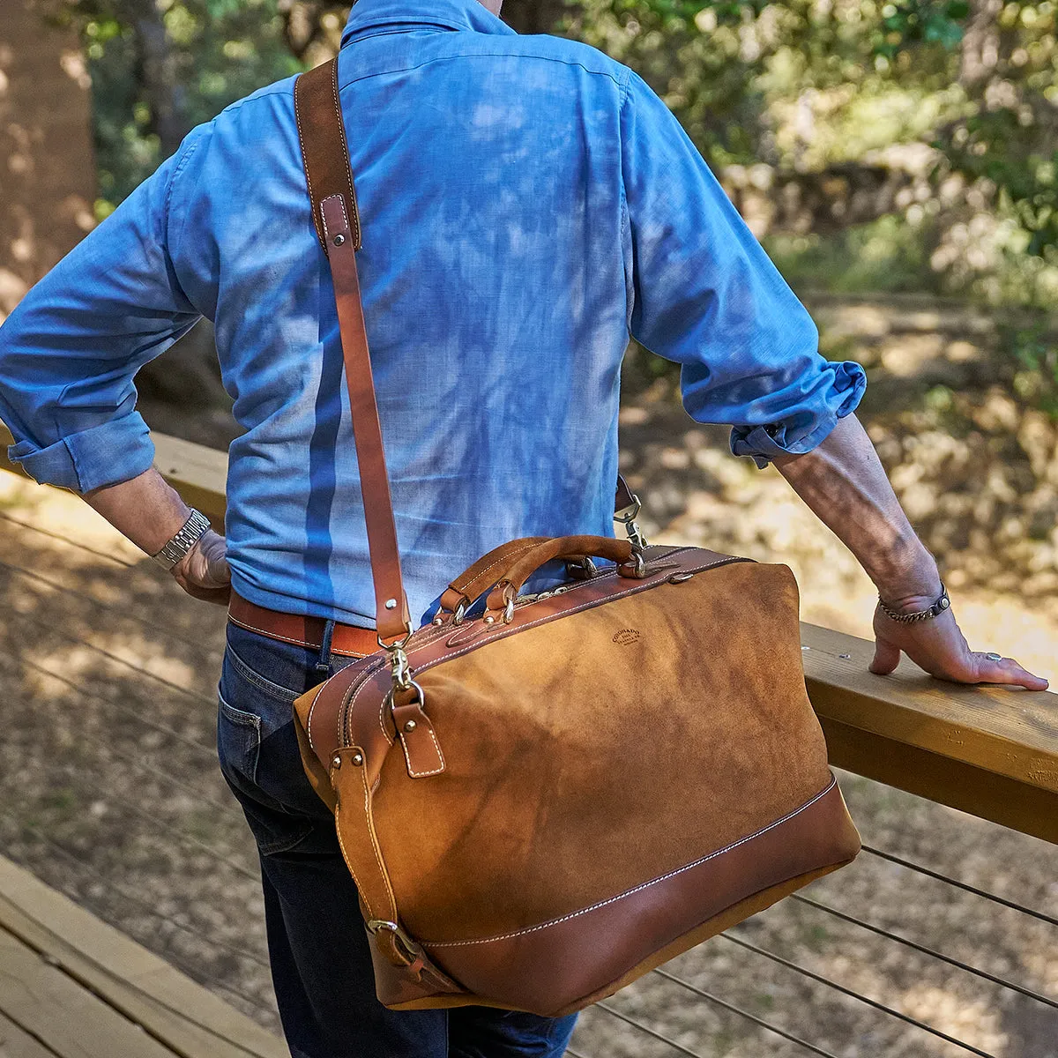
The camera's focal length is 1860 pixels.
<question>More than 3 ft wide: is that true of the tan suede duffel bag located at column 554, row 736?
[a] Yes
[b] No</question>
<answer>[b] No</answer>
